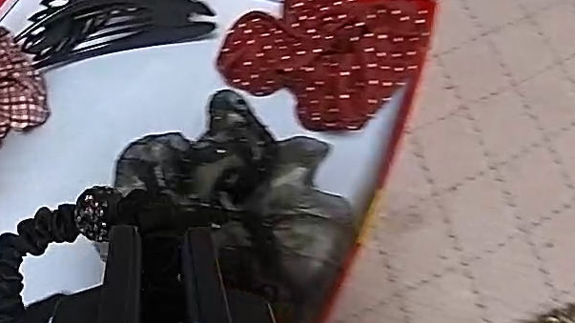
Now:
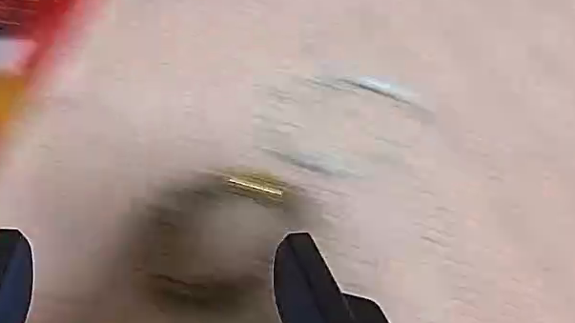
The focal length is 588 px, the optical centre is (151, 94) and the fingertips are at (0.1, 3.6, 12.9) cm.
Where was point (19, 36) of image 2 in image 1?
[346, 134]
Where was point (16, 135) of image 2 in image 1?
[371, 254]
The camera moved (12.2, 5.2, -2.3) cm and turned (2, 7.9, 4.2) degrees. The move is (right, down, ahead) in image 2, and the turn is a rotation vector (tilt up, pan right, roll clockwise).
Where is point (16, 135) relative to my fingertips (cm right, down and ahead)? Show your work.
Match in image 1: (371, 254)
Lens distortion: large, but it has little effect on this depth
Without the rotation = (371, 254) rotated by (-2, -7.9, -4.2) degrees = (296, 256)
Parallax in x = 296 - 16 = 280 px
Pixels from centre = 296 - 151 = 145 px
Depth = (focal length * move right - pixels from centre * move ahead) / parallax = (588 * 12.2 - 145 * (-2.3)) / 280 = (7173.6 - (-333.5)) / 280 = 7507.1 / 280 = 26.8 cm
Right of the camera ≈ -6.3 cm
Down from the camera ≈ 1.9 cm
Offset = (right, down, depth) - fingertips = (-6.3, 1.9, 26.8) - (0.1, 3.6, 12.9) = (-6.4, -1.7, 13.9) cm
Between the fingers? no
